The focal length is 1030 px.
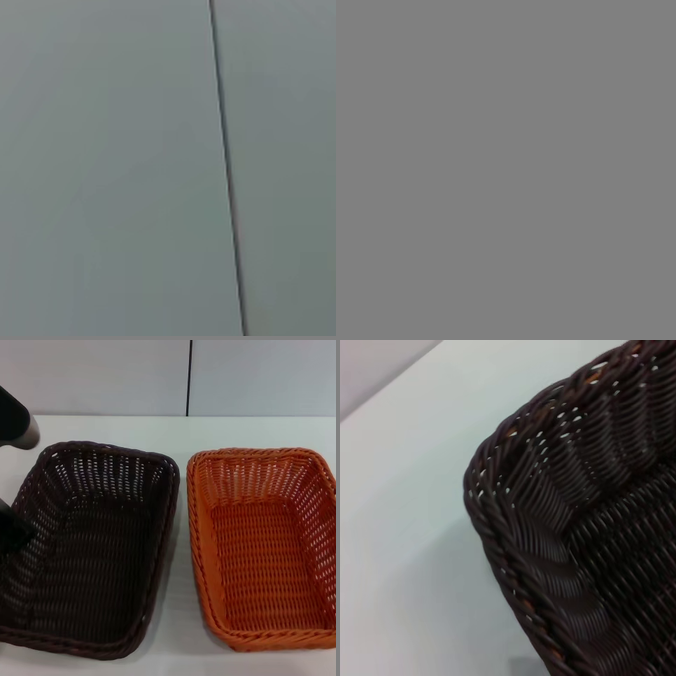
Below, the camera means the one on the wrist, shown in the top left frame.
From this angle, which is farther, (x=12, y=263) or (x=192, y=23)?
(x=192, y=23)

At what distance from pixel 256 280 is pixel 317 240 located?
65 millimetres

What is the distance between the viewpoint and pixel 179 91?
0.661 m

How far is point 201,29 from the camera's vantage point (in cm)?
68.0

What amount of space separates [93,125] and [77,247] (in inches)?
2.92

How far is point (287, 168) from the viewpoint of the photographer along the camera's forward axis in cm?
70.8

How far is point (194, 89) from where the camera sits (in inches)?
26.34

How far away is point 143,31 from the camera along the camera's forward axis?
2.143 ft

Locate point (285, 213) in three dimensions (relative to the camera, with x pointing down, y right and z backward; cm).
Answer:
(3.1, 8.0, -70.0)

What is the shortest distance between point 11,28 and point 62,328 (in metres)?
0.172

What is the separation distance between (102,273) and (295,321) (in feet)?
0.510

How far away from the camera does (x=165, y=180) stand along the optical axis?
64.4 centimetres

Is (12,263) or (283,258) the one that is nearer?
(12,263)

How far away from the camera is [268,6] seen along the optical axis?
72.2cm

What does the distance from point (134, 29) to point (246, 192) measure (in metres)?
0.128

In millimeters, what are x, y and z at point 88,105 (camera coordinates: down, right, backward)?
(-37, -47, -621)

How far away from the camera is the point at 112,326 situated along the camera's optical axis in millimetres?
604

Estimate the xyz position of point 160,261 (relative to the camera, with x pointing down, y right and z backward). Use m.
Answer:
(0.057, -0.005, -0.631)

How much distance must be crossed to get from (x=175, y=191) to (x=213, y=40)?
10.9cm

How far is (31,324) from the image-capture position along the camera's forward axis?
57.6cm
